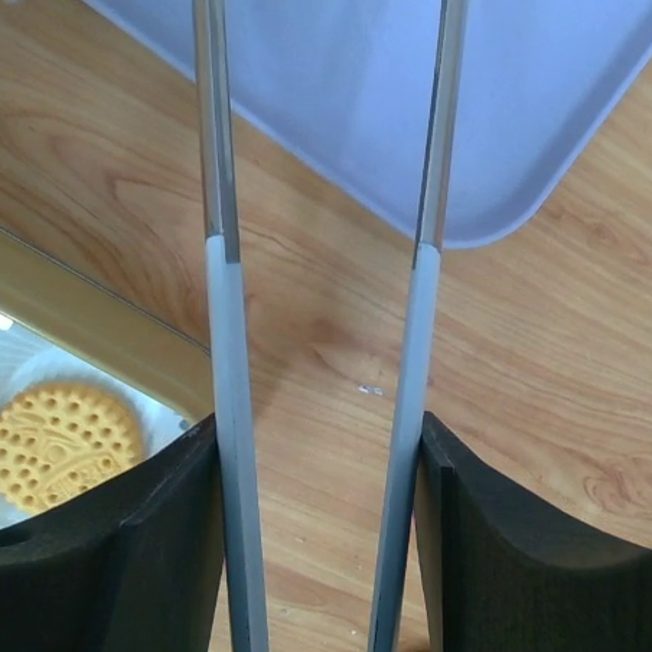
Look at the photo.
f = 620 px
Query: How far is the cookie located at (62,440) from the closed-fingertip point along each camera axis (x right, y forward, z up)? Report x, y, z in centimetres, measured from the fingertips.
Result: -8.6, 5.0, -1.2
